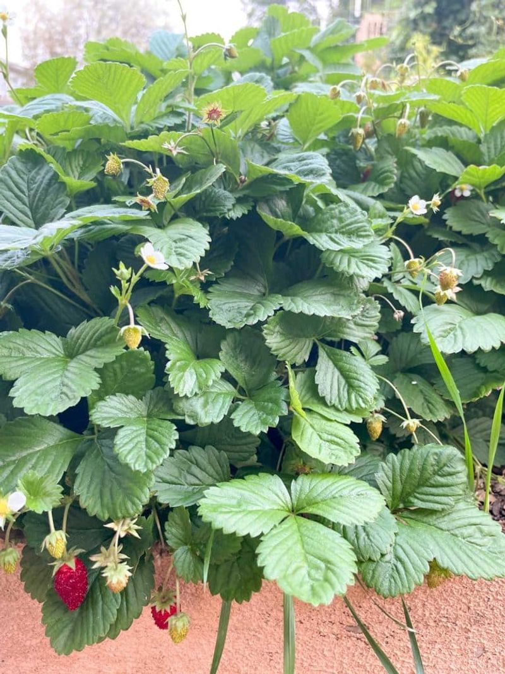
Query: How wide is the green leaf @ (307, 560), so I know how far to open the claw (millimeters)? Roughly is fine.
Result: 38 mm
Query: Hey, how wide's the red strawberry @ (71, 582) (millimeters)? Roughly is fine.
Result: 14 mm
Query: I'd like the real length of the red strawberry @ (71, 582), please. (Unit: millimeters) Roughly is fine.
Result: 23 mm
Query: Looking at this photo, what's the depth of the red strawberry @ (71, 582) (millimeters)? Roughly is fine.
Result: 277 mm
